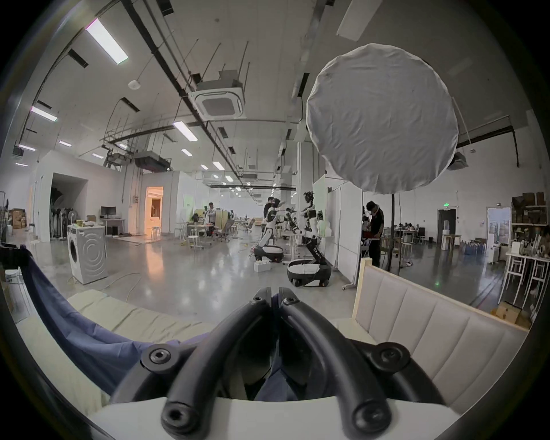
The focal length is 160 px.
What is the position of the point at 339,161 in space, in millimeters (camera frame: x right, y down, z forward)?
(371, -339, 855)

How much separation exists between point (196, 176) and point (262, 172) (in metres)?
3.41

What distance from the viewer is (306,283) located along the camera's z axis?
2.37 metres

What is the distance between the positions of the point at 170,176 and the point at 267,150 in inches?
201.14

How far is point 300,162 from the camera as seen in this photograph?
5891 mm

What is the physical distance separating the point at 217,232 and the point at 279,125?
5214mm

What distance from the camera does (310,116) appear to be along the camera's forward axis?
752 millimetres

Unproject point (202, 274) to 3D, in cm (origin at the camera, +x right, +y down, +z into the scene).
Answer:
(-135.7, 102.3, 275.5)

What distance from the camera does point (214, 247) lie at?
516.9 centimetres

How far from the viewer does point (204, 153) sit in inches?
278.85

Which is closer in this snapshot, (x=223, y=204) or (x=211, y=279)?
(x=211, y=279)

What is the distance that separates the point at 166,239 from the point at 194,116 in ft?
15.96

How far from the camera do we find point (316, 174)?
5.93 meters

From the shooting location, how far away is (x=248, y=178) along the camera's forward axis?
25.677ft

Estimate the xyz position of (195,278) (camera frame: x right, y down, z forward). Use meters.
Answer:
(-1.394, 1.027, 2.509)

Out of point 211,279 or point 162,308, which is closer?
point 162,308

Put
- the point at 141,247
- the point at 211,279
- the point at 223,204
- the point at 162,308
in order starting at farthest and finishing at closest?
the point at 223,204 > the point at 141,247 > the point at 211,279 > the point at 162,308

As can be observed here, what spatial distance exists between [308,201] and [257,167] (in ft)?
20.59

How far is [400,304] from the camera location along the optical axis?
0.48 meters

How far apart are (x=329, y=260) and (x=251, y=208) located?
4.72 metres

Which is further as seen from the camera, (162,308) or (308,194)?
(308,194)

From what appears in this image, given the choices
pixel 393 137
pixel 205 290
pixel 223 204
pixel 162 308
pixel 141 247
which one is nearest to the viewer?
pixel 393 137

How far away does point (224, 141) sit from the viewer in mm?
7438
